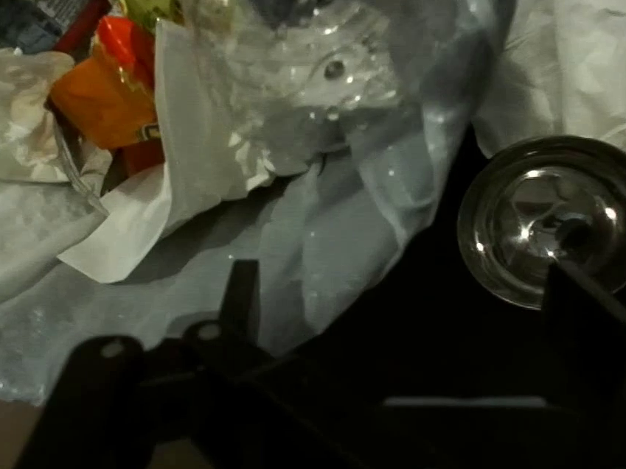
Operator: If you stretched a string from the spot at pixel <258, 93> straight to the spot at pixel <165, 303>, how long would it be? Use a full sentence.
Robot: Between the spot at pixel <258, 93> and the spot at pixel <165, 303>, the distance is 9.2 cm.
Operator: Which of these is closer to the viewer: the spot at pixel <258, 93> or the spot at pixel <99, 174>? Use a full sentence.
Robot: Depth-wise, of the spot at pixel <258, 93> and the spot at pixel <99, 174>, the nearer is the spot at pixel <258, 93>.
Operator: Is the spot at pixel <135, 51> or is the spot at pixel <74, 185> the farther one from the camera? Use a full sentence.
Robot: Of the spot at pixel <135, 51> and the spot at pixel <74, 185>, the more remote from the camera is the spot at pixel <74, 185>.
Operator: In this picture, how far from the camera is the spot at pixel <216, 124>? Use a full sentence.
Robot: The camera is separated from the spot at pixel <216, 124> by 21.3 cm.
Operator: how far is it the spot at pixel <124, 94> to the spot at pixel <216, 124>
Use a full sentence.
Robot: The distance of the spot at pixel <124, 94> from the spot at pixel <216, 124> is about 4.0 cm.
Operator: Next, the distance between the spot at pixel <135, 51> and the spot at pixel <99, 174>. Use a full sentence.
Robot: Going straight from the spot at pixel <135, 51> to the spot at pixel <99, 174> covers 6.8 cm.
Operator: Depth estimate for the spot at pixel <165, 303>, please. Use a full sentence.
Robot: The camera sees the spot at pixel <165, 303> at a depth of 21.8 cm.
